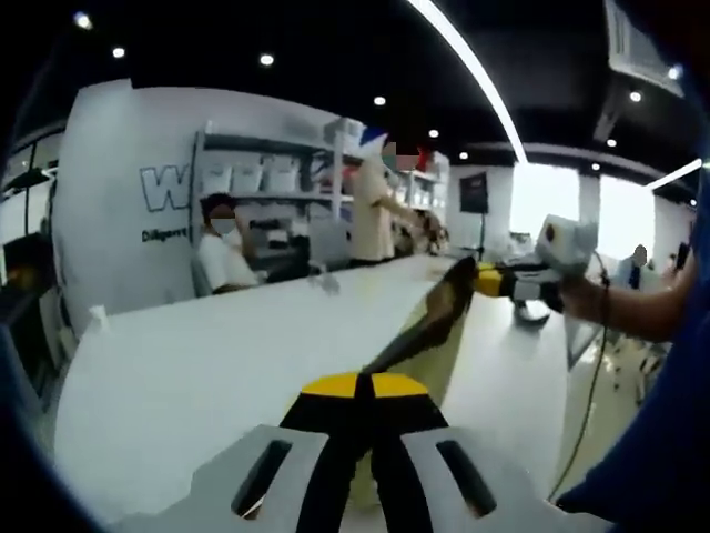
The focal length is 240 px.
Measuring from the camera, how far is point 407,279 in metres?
1.292

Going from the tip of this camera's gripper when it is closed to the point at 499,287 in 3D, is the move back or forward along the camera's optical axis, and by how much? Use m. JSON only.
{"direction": "forward", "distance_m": 0.114}

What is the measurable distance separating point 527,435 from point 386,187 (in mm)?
1500

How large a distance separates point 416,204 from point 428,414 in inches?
167.87

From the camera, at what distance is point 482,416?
35.2 centimetres

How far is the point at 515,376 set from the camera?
457mm

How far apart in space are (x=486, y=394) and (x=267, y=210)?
2825 mm

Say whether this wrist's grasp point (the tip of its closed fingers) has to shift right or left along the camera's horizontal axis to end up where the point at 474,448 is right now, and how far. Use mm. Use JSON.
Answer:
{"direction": "right", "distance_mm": 35}

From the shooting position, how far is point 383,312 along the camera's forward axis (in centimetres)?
86.1

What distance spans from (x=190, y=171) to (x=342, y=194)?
1.824 meters

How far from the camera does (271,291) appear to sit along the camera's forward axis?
1.008m

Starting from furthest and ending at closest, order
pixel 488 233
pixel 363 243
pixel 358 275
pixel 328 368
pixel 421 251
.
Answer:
pixel 488 233
pixel 421 251
pixel 363 243
pixel 358 275
pixel 328 368

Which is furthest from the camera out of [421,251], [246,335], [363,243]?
[421,251]

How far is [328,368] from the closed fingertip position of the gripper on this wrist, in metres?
0.452

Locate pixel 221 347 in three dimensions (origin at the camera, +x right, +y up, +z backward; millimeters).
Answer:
(-386, -224, -545)

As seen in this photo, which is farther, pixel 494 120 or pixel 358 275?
pixel 494 120

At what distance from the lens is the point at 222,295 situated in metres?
0.906

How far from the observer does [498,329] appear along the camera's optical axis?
28.08 inches

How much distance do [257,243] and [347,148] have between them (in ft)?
5.168

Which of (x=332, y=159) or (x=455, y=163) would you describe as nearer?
(x=332, y=159)

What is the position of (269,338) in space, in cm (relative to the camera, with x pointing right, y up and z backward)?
(-26.6, -20.8, -62.7)

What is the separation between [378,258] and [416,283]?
417 mm

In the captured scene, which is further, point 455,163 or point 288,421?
point 455,163

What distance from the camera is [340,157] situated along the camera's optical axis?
2.451 m

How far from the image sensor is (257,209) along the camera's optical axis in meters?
2.575

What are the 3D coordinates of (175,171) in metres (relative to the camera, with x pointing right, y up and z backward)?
(-1.929, 0.988, -1.751)

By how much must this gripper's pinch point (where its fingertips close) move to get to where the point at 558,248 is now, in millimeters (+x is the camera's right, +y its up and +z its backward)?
(243, 72, -86)
